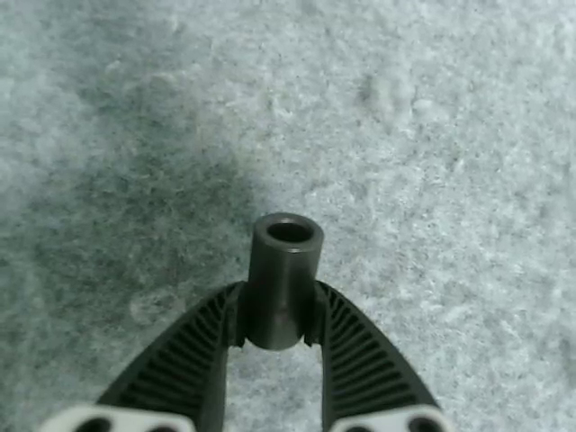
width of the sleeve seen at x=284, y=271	1.9 cm
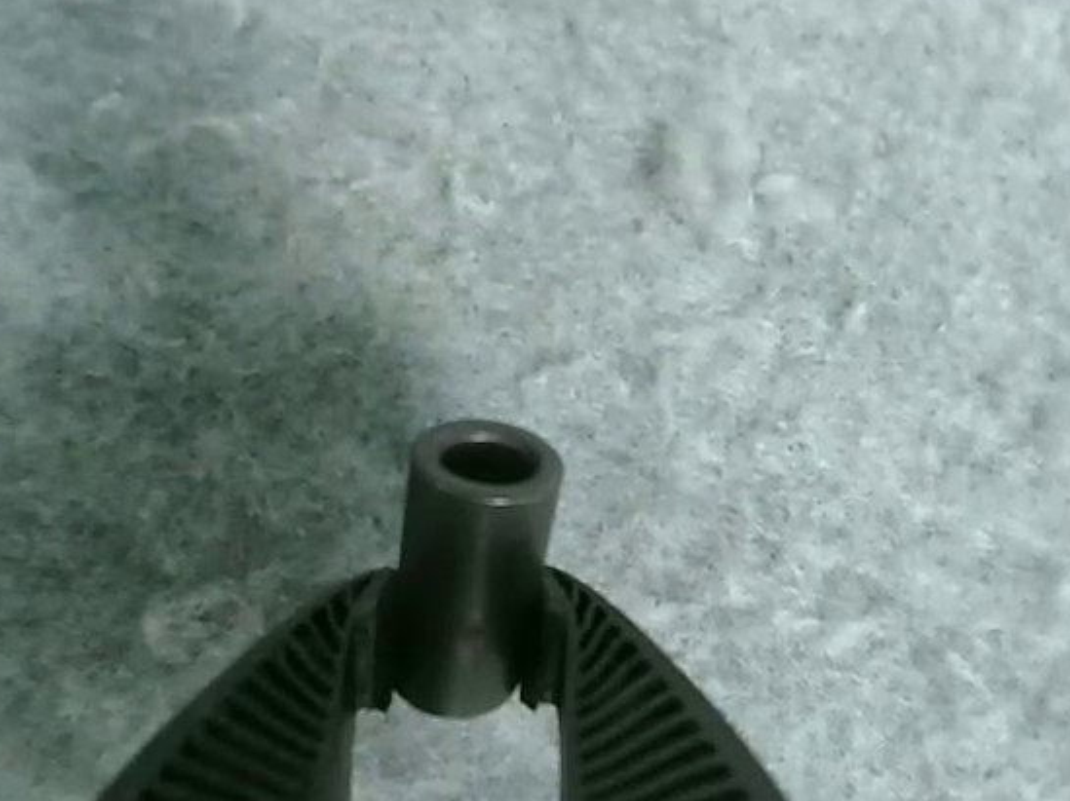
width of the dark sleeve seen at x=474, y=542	1.9 cm
